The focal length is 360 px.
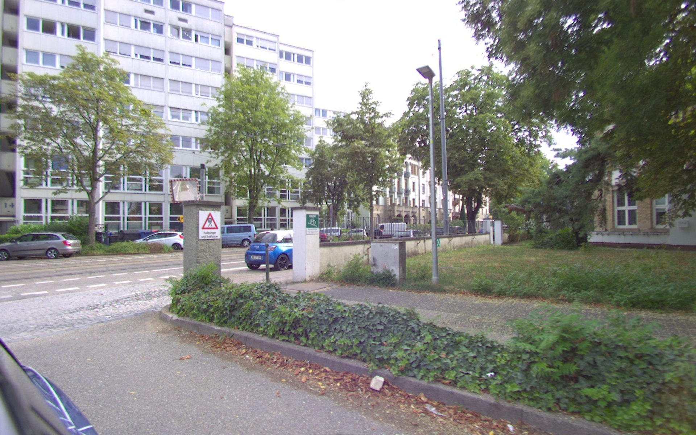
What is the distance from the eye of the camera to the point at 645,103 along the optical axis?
6.76m

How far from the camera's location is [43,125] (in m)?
19.8

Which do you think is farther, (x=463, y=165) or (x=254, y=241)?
(x=463, y=165)

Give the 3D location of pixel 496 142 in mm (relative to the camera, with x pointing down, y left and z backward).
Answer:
(-5444, -11669, -27480)

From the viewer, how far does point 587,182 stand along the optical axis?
15901 mm

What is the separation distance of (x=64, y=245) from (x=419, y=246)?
19705 millimetres

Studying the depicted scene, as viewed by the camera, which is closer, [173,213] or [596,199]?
[596,199]

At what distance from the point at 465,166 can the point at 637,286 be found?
24.2 metres

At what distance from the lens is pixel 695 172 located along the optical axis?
26.7 feet

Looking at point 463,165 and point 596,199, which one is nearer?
point 596,199

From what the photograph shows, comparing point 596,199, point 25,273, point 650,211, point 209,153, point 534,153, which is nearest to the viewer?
point 25,273

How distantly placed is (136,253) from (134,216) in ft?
63.1

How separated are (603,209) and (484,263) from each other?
8922mm

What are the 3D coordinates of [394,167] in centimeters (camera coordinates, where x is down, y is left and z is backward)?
(-258, -285, -1972)

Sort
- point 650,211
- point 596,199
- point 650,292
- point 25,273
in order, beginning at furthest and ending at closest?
1. point 650,211
2. point 596,199
3. point 25,273
4. point 650,292

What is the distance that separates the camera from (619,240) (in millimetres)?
19874

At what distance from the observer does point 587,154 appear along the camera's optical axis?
15689 mm

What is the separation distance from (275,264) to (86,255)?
16.9 metres

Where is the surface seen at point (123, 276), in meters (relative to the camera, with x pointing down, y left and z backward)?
(1.96, 7.35, -12.13)

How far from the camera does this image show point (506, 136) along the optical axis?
27742mm

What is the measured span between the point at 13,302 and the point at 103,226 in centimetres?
2974

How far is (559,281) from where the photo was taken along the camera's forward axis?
23.6 ft

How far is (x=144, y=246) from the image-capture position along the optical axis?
935 inches
